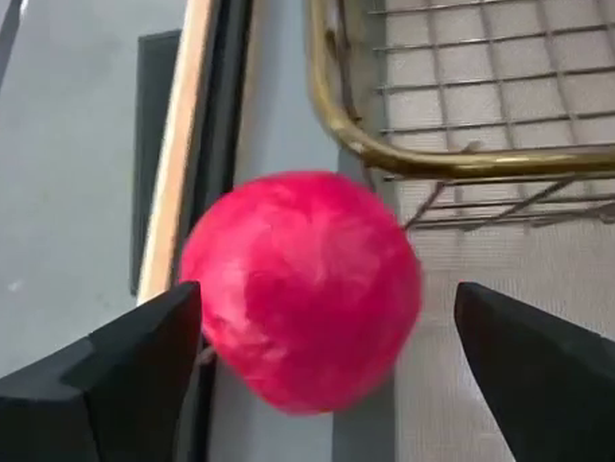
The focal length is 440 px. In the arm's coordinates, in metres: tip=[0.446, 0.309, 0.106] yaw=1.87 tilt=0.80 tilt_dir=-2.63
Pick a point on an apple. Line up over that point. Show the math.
Apple: pixel (300, 290)
Spot straight below the gripper: (333, 304)
Error right in the image ≈ -0.007 m
Error up in the image ≈ 0.003 m
Image right, in the arm's axes = (cos(yaw), sin(yaw)) = (cos(1.87), sin(1.87)) = (-0.295, 0.956)
Image up, in the arm's axes = (-sin(yaw), cos(yaw)) = (-0.956, -0.295)
Move = error right * image right + error up * image up = -0.007 * (-0.295, 0.956) + 0.003 * (-0.956, -0.295) = (-0.001, -0.008) m
Goal = tip + move = (0.446, 0.309) + (-0.001, -0.008) = (0.445, 0.301) m
Distance to move = sqrt((-0.001)^2 + (-0.008)^2) = 0.008 m
Lined up to begin with (within 0.02 m)? 0.008 < 0.02, so yes
